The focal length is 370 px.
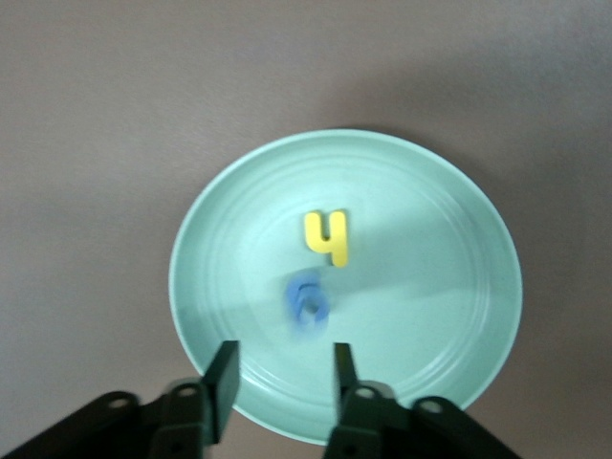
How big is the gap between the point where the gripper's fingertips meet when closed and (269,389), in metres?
0.101

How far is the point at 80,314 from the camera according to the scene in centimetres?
26.4

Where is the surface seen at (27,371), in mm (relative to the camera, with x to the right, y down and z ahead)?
(-218, 107, 284)

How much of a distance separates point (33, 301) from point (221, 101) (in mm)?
200

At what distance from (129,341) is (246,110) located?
184 mm

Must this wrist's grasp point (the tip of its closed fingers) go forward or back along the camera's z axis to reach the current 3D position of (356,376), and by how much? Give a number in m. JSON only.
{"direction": "back", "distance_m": 0.032}

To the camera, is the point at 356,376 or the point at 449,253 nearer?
the point at 356,376

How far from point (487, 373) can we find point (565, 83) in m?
0.164

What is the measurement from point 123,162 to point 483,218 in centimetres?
21.1

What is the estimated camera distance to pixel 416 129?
0.205 metres

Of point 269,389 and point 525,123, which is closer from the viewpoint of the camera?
point 525,123

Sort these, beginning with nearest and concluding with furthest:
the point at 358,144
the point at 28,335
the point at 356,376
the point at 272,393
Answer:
the point at 356,376 < the point at 358,144 < the point at 272,393 < the point at 28,335

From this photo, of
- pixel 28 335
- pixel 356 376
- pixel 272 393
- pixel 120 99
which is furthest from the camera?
pixel 28 335

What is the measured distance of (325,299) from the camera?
230mm

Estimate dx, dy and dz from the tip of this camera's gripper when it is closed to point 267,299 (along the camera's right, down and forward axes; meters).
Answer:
(-0.017, -0.019, 0.076)

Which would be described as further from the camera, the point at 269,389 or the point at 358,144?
the point at 269,389

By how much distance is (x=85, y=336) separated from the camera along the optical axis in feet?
0.882

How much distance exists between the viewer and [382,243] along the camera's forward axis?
0.221m

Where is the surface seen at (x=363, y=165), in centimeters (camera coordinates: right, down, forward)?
(3.0, -3.7, 20.5)

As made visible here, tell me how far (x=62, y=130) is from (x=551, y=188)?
291mm

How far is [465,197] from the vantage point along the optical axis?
0.629ft

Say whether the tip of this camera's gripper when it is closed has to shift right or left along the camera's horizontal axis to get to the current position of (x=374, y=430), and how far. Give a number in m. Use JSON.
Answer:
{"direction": "right", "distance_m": 0.027}

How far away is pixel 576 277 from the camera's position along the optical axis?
0.221 meters

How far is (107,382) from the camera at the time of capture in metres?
0.279

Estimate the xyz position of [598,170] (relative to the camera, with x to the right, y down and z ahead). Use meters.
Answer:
(0.159, -0.035, 0.202)

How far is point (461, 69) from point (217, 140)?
0.459 feet

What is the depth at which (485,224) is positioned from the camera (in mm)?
194
